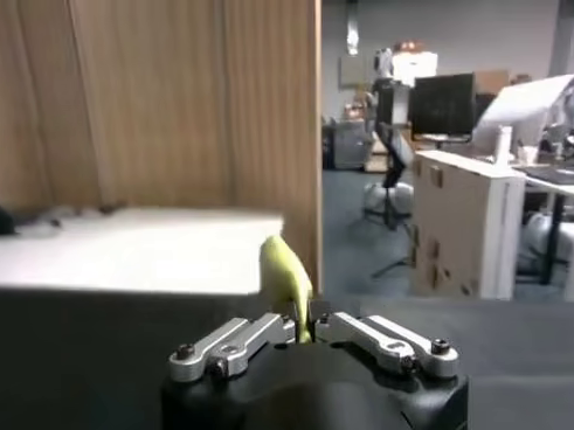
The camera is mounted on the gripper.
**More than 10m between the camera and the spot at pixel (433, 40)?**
no

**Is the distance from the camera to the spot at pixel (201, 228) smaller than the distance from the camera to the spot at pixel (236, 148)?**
yes

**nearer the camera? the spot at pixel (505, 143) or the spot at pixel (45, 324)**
spot at pixel (45, 324)

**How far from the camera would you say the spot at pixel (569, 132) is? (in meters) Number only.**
2.56

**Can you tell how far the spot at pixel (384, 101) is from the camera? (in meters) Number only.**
3.06

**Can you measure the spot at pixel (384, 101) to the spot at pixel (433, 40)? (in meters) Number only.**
4.93

